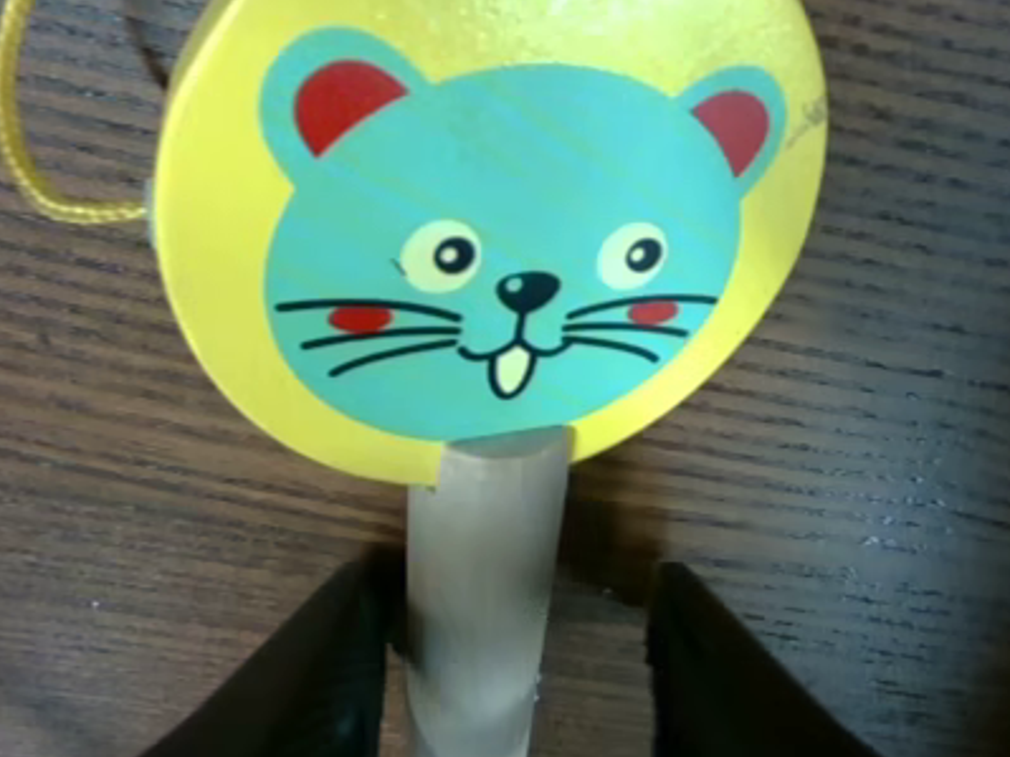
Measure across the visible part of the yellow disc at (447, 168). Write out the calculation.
Physical span ≈ 4.9 cm
Edge pixels: (158, 168), (821, 168)
Apparent span = 821 - 158 = 663 px
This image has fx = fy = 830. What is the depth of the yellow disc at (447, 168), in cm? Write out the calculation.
Depth = focal length × physical span / apparent span = 830 × 4.9 / 663 = 6.1 cm
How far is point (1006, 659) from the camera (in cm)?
10.6
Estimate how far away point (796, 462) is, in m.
0.09
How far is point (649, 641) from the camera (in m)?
0.10
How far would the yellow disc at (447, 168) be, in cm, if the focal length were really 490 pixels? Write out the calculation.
Depth = focal length × physical span / apparent span = 490 × 4.9 / 663 = 3.6 cm
